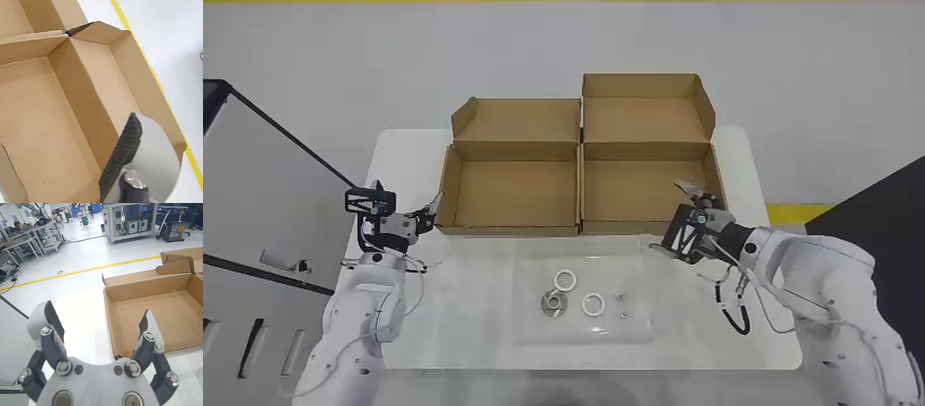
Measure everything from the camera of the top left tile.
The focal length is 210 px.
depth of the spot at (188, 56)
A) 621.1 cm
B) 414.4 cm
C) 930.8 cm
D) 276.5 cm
D)
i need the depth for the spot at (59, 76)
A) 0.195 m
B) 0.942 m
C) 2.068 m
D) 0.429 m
D)
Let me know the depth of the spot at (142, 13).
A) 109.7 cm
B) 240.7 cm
B)
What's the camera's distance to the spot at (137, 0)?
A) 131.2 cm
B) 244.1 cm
B)
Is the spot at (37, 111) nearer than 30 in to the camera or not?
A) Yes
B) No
A)
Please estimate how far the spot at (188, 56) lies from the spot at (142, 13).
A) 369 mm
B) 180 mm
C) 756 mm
C)
